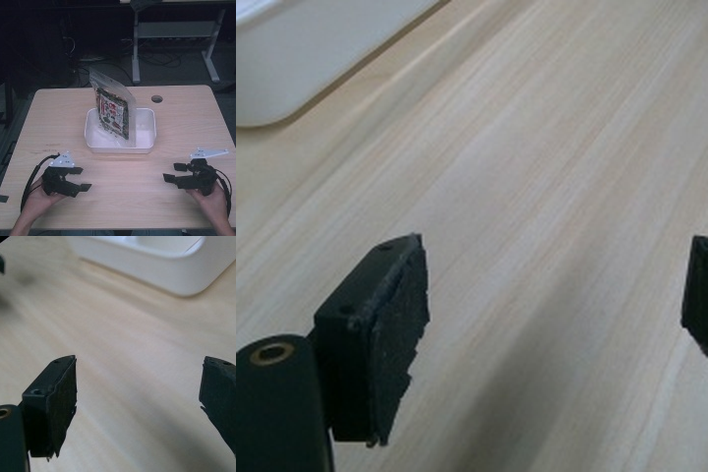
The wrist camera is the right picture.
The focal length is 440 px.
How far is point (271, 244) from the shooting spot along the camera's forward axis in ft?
0.509

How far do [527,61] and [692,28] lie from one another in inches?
3.77

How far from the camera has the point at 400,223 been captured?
0.526 ft

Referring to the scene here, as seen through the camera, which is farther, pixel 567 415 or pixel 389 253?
pixel 567 415

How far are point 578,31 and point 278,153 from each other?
148 millimetres

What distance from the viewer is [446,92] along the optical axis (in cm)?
18.8

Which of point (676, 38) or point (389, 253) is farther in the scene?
point (676, 38)

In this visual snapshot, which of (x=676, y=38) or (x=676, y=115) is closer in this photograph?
(x=676, y=115)

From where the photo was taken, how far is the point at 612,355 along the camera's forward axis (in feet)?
0.462

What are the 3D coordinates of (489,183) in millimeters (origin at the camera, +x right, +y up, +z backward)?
(7, 21, -169)

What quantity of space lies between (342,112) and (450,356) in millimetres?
107

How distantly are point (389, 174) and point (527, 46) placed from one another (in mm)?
94

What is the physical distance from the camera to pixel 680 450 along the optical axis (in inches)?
5.03

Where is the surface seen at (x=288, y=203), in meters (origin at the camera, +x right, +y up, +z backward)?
(-0.065, 0.012, -0.162)

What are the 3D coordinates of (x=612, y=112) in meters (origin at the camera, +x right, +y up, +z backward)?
(0.063, 0.055, -0.188)

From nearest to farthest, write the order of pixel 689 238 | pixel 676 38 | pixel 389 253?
pixel 389 253 → pixel 689 238 → pixel 676 38

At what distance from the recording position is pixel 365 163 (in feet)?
0.561

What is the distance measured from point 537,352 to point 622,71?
5.51 inches

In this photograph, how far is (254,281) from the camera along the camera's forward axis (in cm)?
14.9

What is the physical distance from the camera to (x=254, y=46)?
14.0cm

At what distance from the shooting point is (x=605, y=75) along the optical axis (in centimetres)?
19.8

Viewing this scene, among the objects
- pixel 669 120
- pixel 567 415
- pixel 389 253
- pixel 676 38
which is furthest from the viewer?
pixel 676 38
